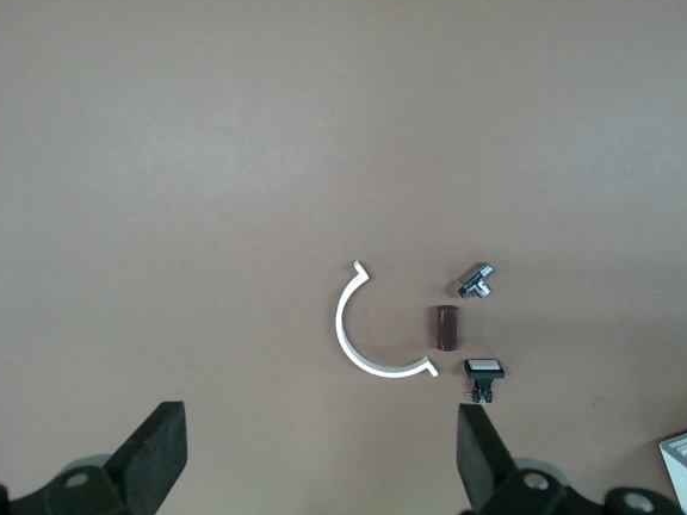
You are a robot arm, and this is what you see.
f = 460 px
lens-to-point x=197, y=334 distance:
0.696 m
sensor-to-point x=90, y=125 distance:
0.663 m
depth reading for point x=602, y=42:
0.615 m
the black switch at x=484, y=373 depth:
0.655 m
